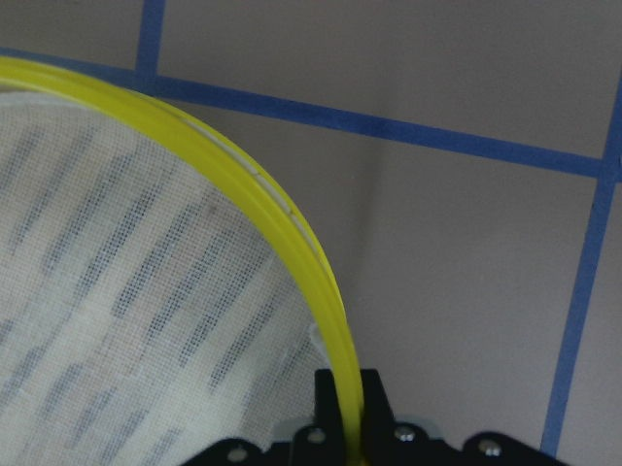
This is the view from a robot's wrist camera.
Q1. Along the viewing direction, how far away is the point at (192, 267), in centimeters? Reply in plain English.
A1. The z-distance from the camera to the point at (192, 267) is 16.1 centimeters.

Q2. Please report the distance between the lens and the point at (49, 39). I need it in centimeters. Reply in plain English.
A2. The estimated depth of the point at (49, 39) from the camera is 20.8 centimeters.

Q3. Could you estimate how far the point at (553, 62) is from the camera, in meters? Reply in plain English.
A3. From the lens, the point at (553, 62) is about 0.219 meters away.

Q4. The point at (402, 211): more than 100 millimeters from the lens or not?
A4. Yes.

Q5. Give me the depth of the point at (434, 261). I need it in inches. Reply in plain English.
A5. The point at (434, 261) lies at roughly 8.9 inches from the camera.

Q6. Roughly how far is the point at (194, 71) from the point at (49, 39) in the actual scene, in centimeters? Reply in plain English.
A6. The direct distance between the point at (194, 71) and the point at (49, 39) works out to 6.9 centimeters.

